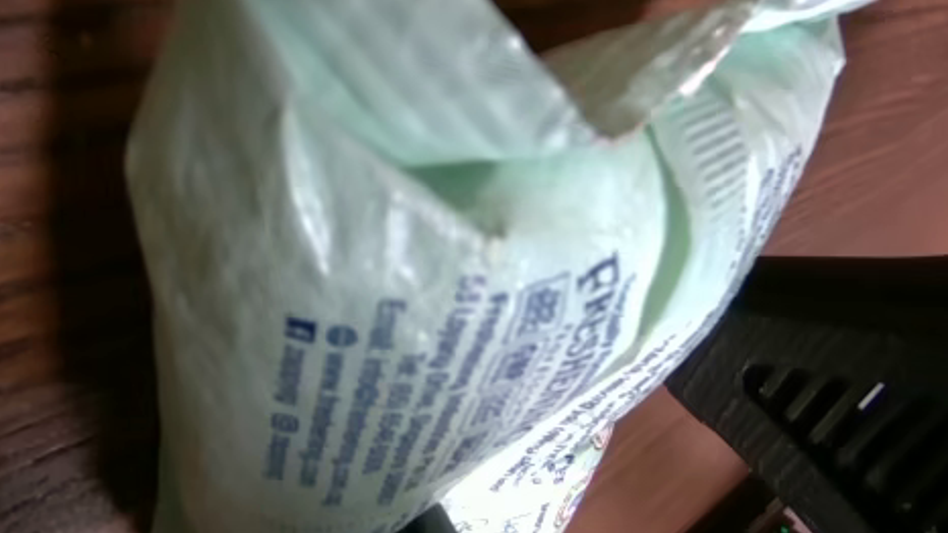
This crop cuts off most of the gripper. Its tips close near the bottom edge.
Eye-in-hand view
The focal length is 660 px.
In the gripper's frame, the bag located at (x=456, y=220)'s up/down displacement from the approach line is 54 mm up.
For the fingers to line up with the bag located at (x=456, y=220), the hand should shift 6 mm to the right.
